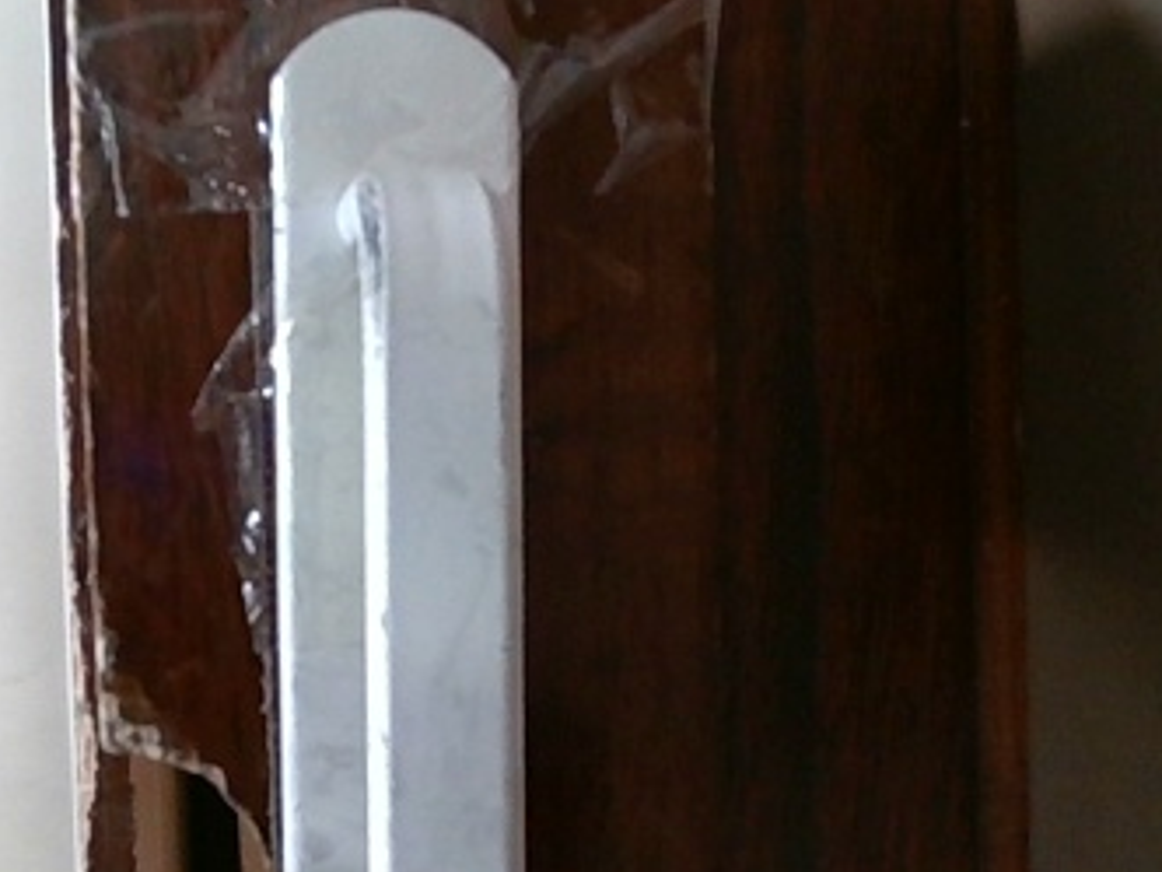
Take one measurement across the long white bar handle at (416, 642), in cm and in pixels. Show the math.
True size ≈ 2.7 cm
Opposite edges: (276, 643), (518, 642)
Size in the image = √((518 - 276)² + (643 - 642)²) = 242 px
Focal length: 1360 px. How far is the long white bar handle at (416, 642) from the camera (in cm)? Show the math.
Depth = focal length · true size / size in the image = 1360 · 2.7 / 242 = 15.2 cm
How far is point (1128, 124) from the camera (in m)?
0.260
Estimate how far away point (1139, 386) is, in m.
0.261
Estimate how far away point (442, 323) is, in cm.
13.8
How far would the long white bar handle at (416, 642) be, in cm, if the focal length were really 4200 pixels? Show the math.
Depth = focal length · true size / size in the image = 4200 · 2.7 / 242 = 46.9 cm
